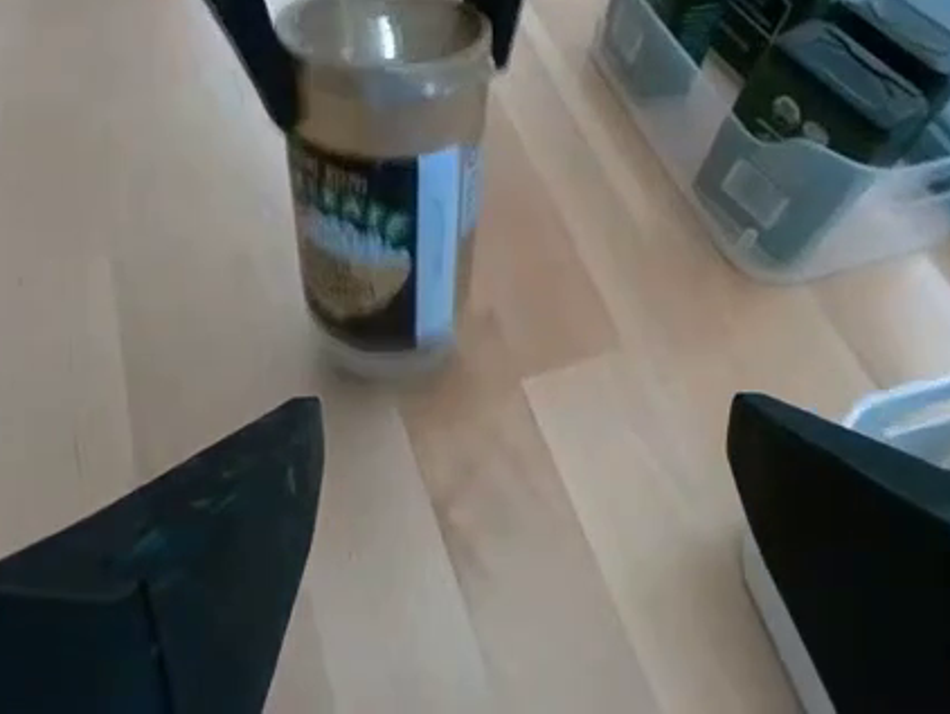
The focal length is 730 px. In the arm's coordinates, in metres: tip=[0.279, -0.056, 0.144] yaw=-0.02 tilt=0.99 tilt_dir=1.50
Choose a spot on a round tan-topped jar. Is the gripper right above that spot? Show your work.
Round tan-topped jar: pixel (383, 188)
Spot straight below the gripper: (451, 642)
Error right in the picture ≈ -0.027 m
Error up in the picture ≈ 0.093 m
Picture right, in the arm's axes = (cos(yaw), sin(yaw)) = (cos(-0.02), sin(-0.02)) = (1.000, -0.020)
Picture up, in the arm's axes = (-sin(yaw), cos(yaw)) = (0.020, 1.000)
Move = error right · picture right + error up · picture up = -0.027 · (1.000, -0.020) + 0.093 · (0.020, 1.000) = (-0.025, 0.094) m
Goal = tip + move = (0.279, -0.056) + (-0.025, 0.094) = (0.254, 0.038) m
Distance to move = √((-0.025)² + 0.094²) = 0.097 m
Lined up (within 0.02 m)? 0.097 ≥ 0.02, so no
